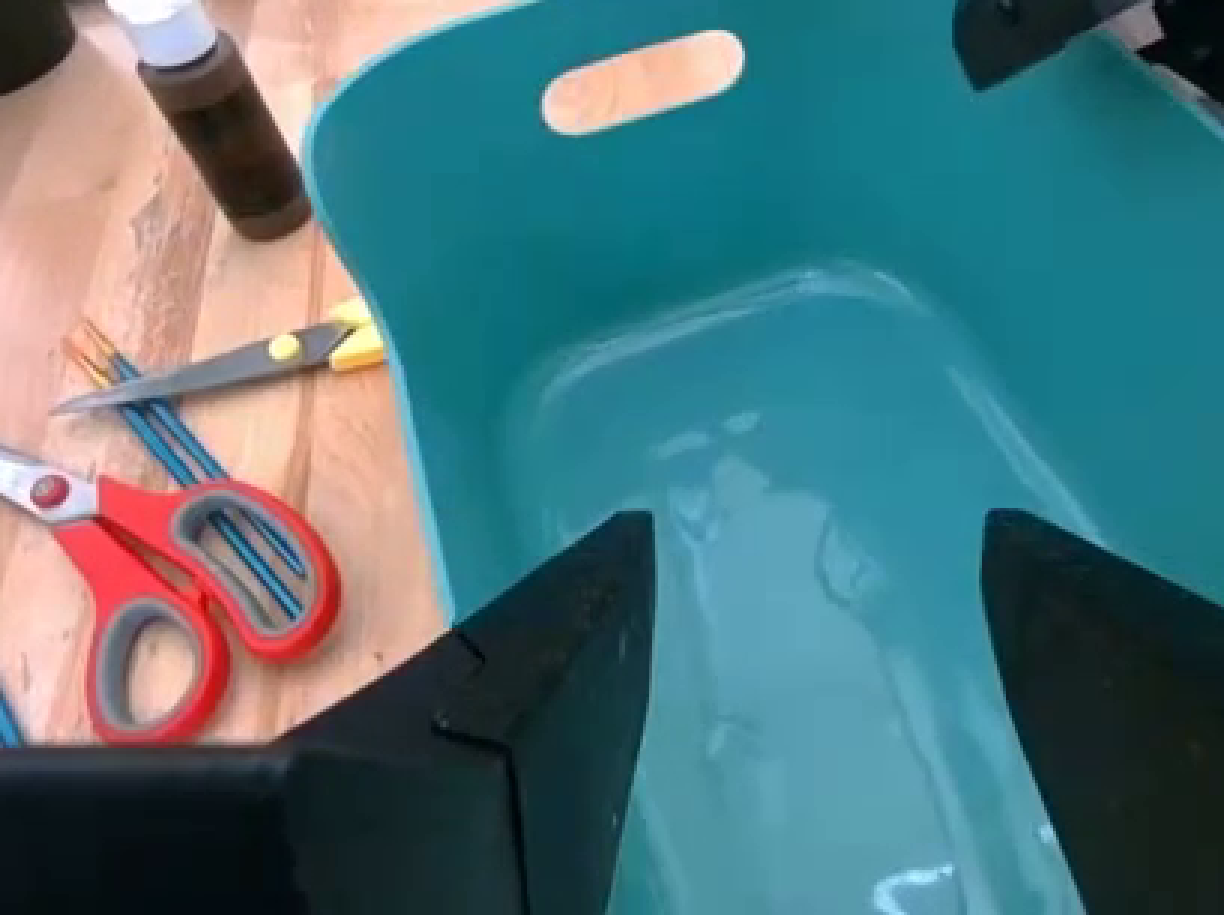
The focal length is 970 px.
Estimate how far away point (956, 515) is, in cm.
28.2
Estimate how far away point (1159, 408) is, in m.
0.246
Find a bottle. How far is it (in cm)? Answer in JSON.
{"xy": [196, 76], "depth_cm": 33.2}
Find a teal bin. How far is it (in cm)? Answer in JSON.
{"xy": [848, 306], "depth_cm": 33.3}
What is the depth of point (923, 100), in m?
0.291
